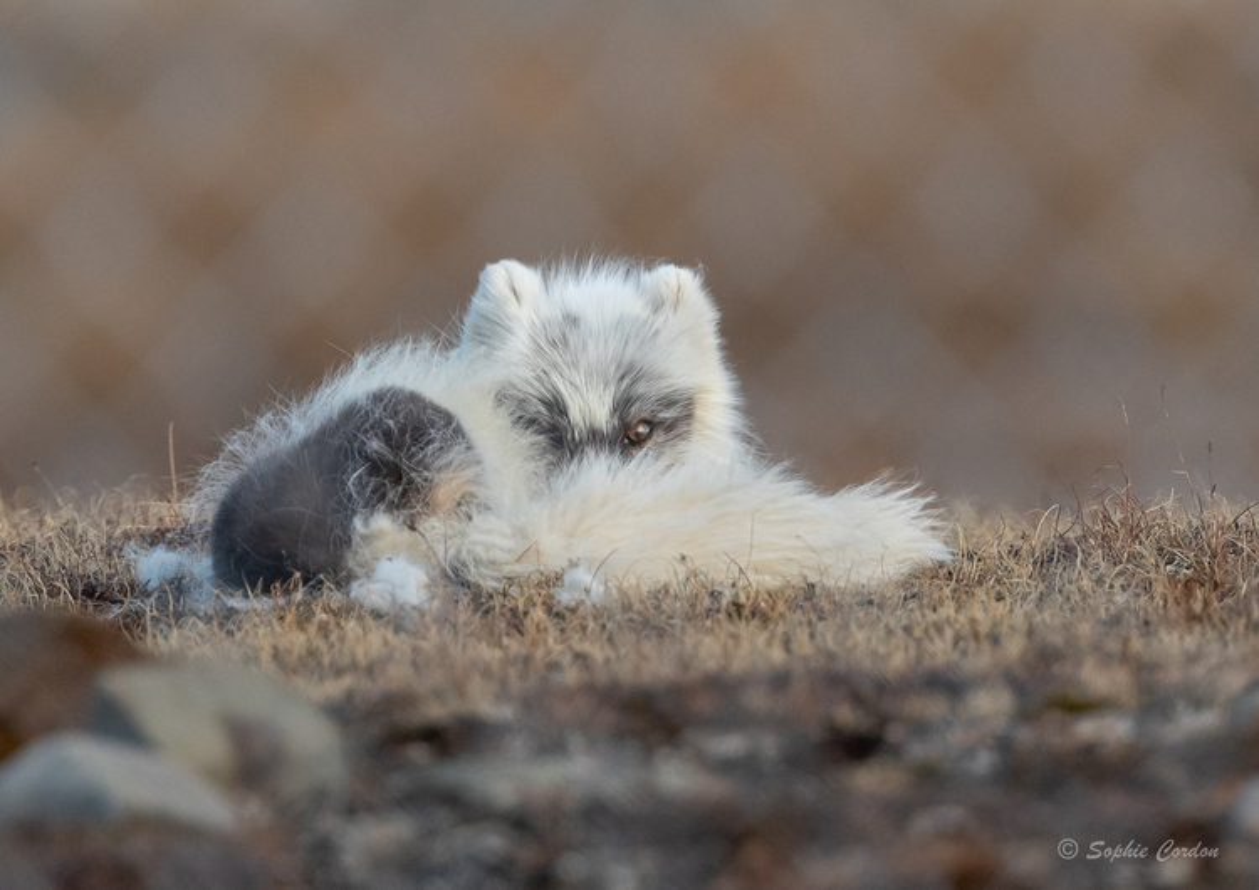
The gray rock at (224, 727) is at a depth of 33 inches.
